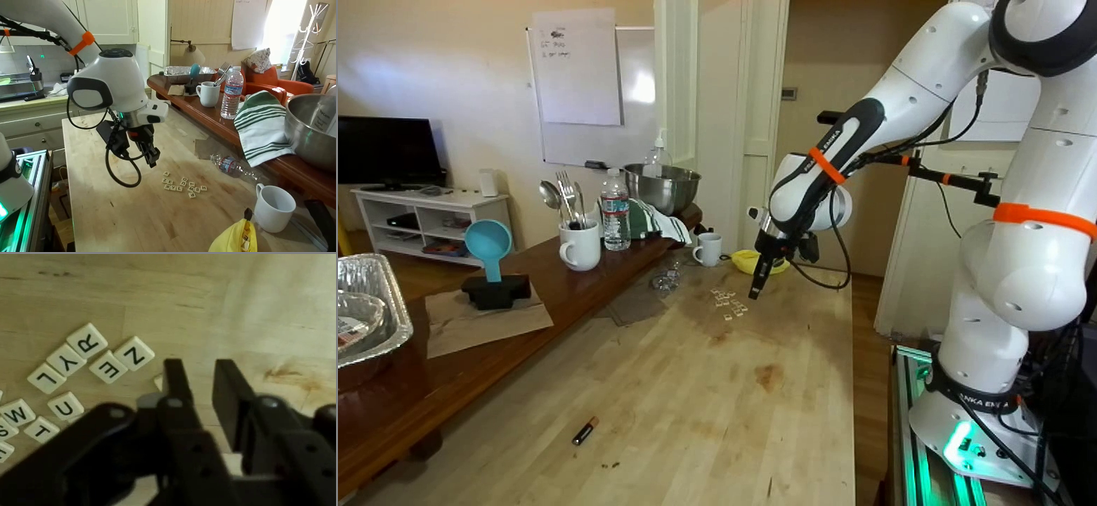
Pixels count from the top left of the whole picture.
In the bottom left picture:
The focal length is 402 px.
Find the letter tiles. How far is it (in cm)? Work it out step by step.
Location: (87, 341)
Edge pixels: (75, 350), (100, 332)
Span in pixels = sqrt((100 - 75)**2 + (350 - 332)**2) = 31 px
Physical span ~ 2.0 cm
Depth = focal length * physical span / span in pixels = 402 * 2.0 / 31 = 25.9 cm
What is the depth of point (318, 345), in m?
0.249
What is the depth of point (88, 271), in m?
0.223
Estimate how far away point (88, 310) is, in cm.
23.7
